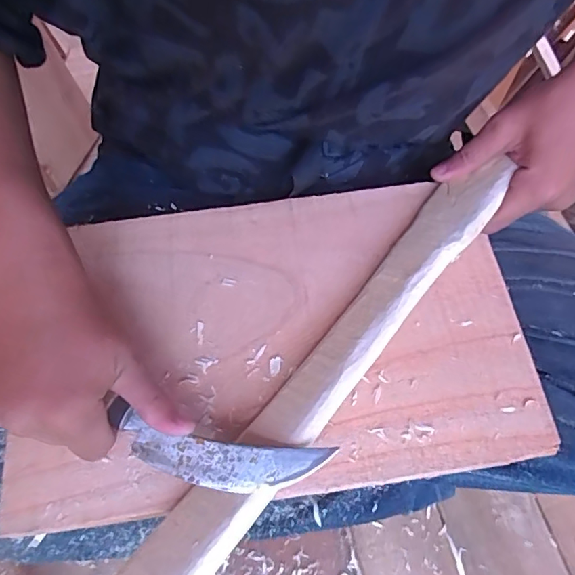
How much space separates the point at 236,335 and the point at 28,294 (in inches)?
4.98

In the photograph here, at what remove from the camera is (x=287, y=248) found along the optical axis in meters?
0.364

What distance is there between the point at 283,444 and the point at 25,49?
0.298 meters

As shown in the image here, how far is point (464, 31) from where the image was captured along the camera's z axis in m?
0.270

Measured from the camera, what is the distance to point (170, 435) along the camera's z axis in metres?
0.274

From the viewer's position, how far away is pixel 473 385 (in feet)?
1.040

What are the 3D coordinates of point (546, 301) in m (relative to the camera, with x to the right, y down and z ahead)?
(0.179, 0.010, 0.351)

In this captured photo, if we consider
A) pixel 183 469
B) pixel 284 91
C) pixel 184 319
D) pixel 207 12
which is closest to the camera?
pixel 207 12

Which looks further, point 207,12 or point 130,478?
point 130,478

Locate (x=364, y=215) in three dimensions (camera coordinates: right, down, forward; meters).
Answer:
(0.058, -0.054, 0.380)

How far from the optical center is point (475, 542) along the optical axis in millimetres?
474

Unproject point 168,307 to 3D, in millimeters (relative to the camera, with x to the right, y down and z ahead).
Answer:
(-82, 14, 348)

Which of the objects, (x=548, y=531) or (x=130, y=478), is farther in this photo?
(x=548, y=531)

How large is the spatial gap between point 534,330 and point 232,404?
0.684 feet

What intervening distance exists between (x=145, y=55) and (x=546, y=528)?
1.705 ft

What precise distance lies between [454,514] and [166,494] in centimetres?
31.3

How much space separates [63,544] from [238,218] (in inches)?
10.08

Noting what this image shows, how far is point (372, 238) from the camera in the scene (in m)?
0.367

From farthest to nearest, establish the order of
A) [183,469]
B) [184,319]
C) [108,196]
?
1. [108,196]
2. [184,319]
3. [183,469]

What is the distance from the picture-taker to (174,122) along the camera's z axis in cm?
36.9

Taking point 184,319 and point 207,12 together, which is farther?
point 184,319

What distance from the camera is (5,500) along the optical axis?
0.294 metres

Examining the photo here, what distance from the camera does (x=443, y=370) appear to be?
1.051ft
